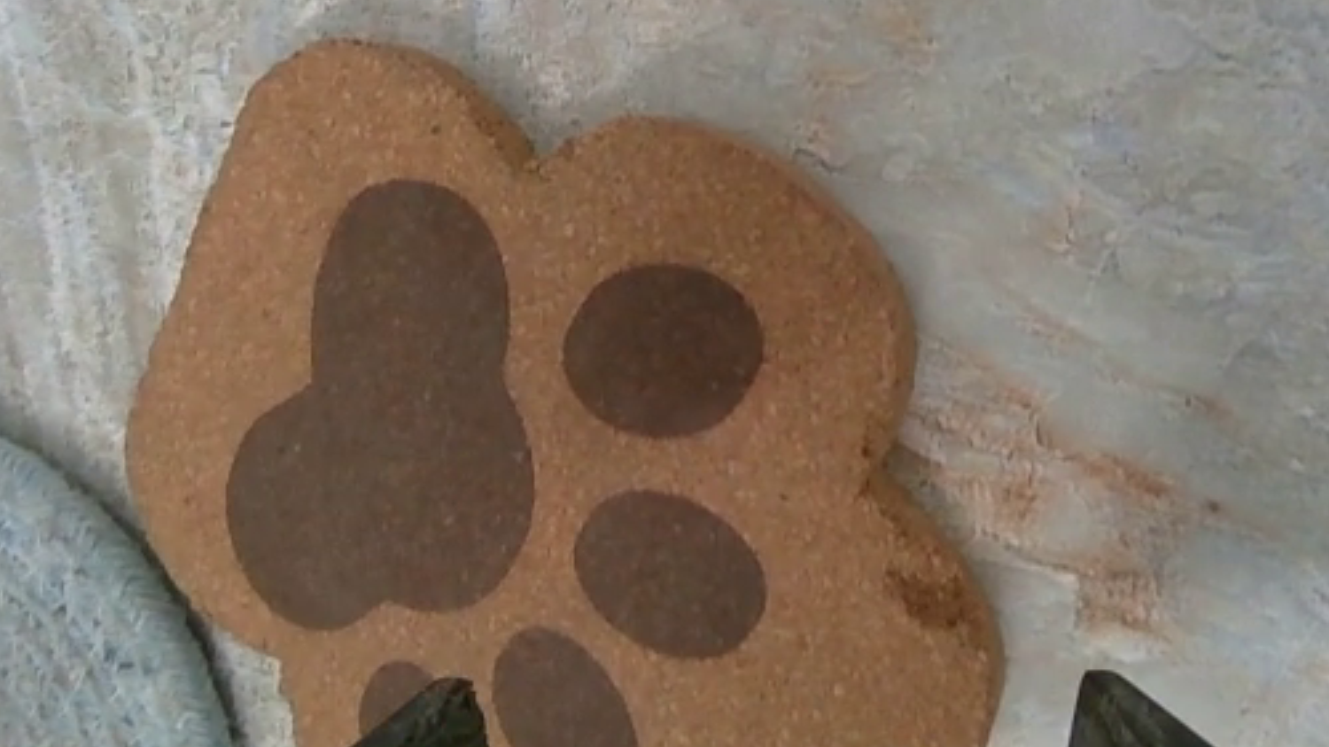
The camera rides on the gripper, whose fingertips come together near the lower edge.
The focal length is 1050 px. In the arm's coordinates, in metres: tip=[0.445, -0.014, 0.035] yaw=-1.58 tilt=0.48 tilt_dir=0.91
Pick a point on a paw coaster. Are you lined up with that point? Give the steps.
Paw coaster: pixel (562, 485)
Going straight down, the gripper lands at: (853, 632)
Gap right in the picture ≈ -0.036 m
Gap up in the picture ≈ 0.014 m
Picture right, in the arm's axes = (cos(yaw), sin(yaw)) = (cos(-1.58), sin(-1.58)) = (-0.009, -1.000)
Picture up, in the arm's axes = (-sin(yaw), cos(yaw)) = (1.000, -0.009)
Move = gap right × picture right + gap up × picture up = -0.036 × (-0.009, -1.000) + 0.014 × (1.000, -0.009) = (0.014, 0.036) m
Target = tip + move = (0.445, -0.014) + (0.014, 0.036) = (0.459, 0.022) m
Distance to move = √(0.014² + 0.036²) = 0.039 m
Lined up (within 0.02 m)? 0.039 ≥ 0.02, so no
